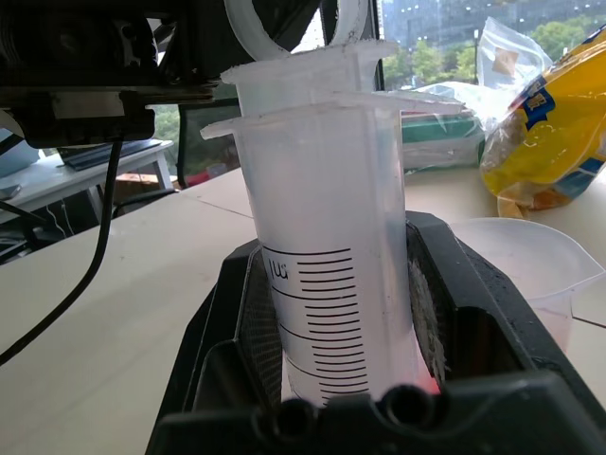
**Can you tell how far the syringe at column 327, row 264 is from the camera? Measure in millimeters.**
77 millimeters.

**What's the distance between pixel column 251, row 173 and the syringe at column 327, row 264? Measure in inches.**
1.0 inches.

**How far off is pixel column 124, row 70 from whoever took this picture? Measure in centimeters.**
11.2 centimeters.

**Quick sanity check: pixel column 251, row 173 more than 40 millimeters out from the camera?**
Yes.

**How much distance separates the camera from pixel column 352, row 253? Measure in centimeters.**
7.7 centimeters.

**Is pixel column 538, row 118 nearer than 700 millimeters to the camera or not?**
Yes.

